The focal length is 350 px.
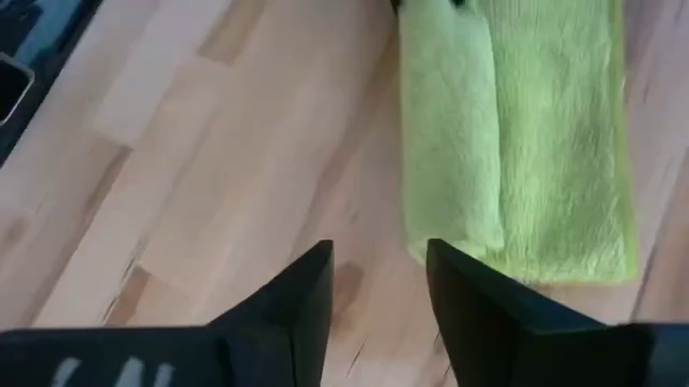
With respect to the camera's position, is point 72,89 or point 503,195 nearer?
point 503,195

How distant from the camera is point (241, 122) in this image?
198 millimetres

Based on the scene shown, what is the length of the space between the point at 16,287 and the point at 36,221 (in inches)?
1.59

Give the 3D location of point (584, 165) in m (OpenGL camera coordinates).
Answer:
(0.098, 0.013, -0.144)

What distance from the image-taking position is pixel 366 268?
0.161 meters

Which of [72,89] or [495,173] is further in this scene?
[72,89]

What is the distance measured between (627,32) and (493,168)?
0.089m

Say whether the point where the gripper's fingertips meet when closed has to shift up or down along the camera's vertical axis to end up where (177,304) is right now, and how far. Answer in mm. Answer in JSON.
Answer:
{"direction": "down", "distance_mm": 39}

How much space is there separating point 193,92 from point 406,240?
157mm

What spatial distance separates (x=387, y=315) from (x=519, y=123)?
103mm

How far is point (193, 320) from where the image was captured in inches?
6.93

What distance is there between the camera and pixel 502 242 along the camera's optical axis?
144 millimetres

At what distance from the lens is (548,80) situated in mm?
156

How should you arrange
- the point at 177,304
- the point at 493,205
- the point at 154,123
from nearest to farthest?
the point at 493,205, the point at 177,304, the point at 154,123

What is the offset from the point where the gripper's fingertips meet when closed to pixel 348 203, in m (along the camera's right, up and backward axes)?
(-0.011, 0.014, -0.061)

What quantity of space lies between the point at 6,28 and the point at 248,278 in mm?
244

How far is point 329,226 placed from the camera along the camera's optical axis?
0.170 meters

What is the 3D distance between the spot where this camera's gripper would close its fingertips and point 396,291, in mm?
53

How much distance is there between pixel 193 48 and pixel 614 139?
235 millimetres

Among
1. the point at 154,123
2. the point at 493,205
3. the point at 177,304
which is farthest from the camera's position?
the point at 154,123

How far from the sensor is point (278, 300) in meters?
0.067

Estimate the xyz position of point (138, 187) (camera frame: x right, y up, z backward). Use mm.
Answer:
(-125, 4, -206)

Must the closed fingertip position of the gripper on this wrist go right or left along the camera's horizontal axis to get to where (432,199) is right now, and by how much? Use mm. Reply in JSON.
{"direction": "right", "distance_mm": 24}

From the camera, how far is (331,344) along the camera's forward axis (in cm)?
15.6

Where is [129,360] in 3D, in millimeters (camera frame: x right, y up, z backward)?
(-23, -17, -36)

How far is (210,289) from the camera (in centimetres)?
17.8

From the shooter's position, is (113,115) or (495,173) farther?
(113,115)
